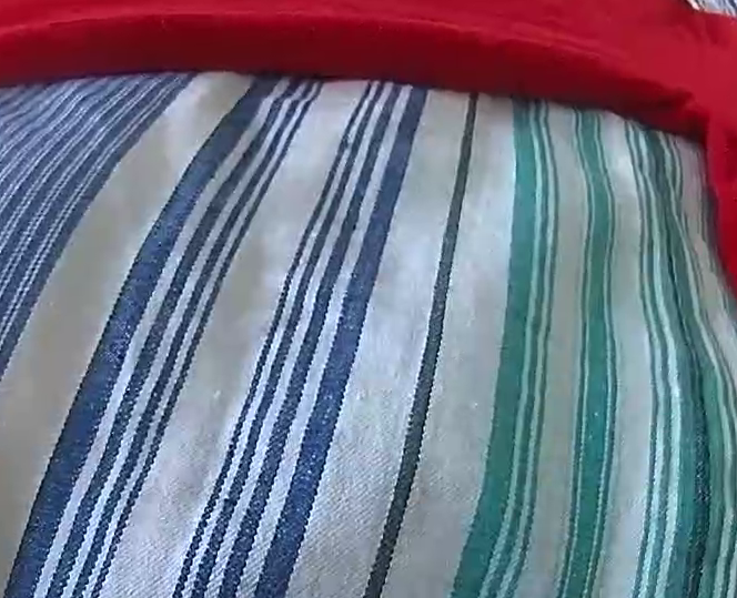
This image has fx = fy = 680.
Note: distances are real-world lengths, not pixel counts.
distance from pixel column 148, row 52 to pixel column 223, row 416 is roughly 4.5 in
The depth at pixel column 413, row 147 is 6.5 in.
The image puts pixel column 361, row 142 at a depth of 6.4 in.
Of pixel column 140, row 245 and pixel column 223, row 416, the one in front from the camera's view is pixel column 223, row 416.
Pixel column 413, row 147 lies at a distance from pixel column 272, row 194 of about 1.6 in.
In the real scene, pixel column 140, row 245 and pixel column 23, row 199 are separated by 1.2 in, point to point.
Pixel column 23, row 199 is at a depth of 5.0 in.
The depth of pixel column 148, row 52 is 6.7 in.
